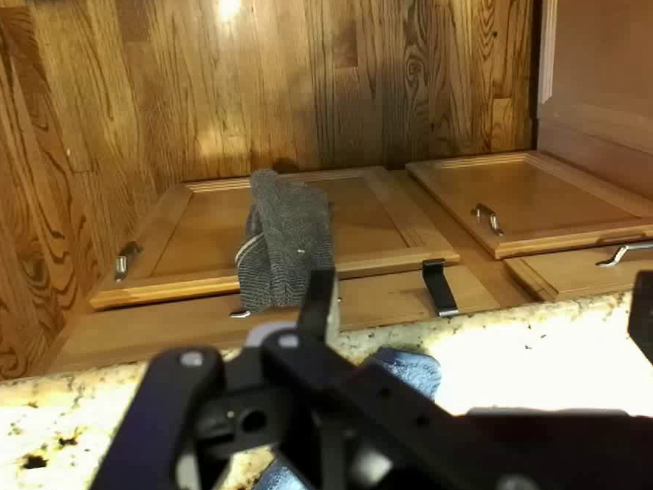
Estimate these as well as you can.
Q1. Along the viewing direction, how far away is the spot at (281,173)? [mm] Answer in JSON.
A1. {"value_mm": 1403}

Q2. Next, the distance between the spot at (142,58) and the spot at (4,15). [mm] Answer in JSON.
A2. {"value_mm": 278}

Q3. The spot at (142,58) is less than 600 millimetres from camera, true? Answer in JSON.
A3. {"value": false}

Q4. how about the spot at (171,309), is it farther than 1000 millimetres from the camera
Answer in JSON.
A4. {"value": false}

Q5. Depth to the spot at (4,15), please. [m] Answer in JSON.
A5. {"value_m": 1.241}

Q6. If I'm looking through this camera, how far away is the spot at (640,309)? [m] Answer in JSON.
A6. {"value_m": 0.146}

